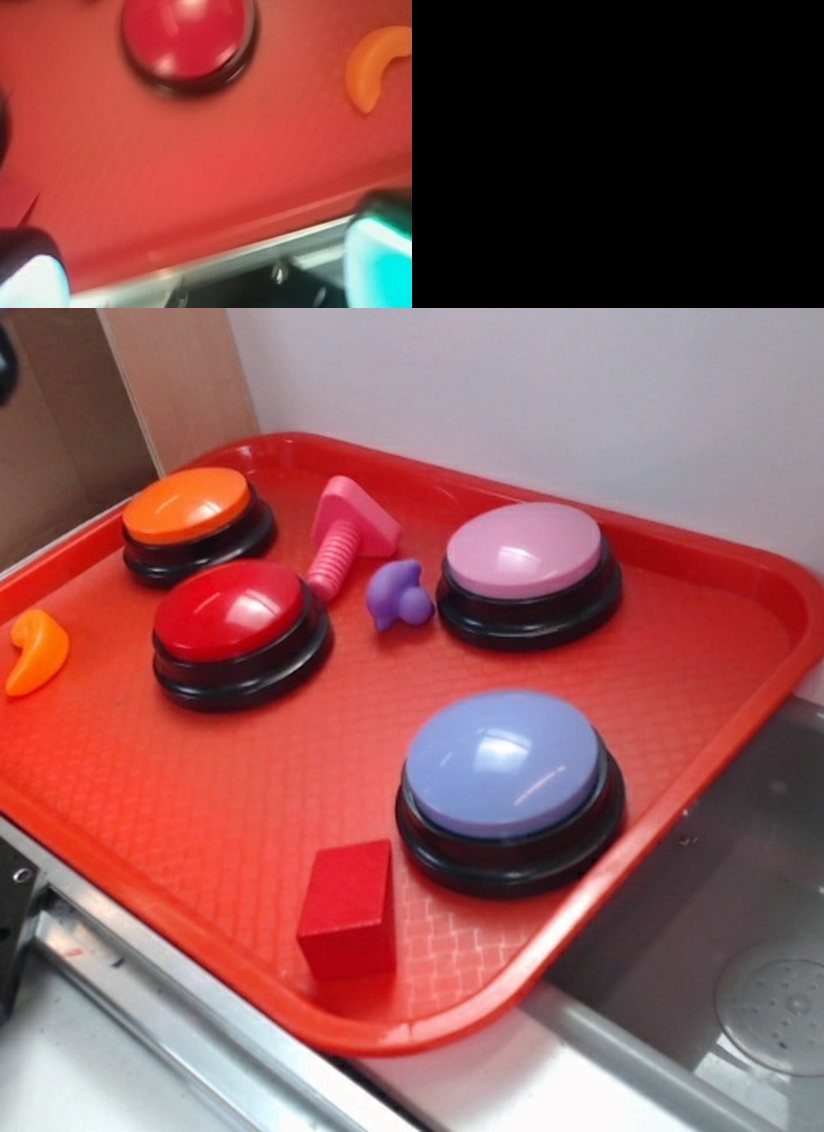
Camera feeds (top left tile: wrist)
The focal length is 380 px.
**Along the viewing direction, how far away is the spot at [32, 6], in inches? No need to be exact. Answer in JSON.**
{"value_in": 10}

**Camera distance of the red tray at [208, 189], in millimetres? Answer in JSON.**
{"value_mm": 257}

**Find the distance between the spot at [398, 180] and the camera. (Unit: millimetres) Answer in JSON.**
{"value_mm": 235}

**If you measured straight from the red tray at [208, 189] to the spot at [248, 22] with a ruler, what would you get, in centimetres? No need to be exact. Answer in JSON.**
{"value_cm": 11}

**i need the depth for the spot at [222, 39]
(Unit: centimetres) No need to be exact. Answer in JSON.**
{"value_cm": 22}

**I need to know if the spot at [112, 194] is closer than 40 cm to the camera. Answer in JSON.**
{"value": true}

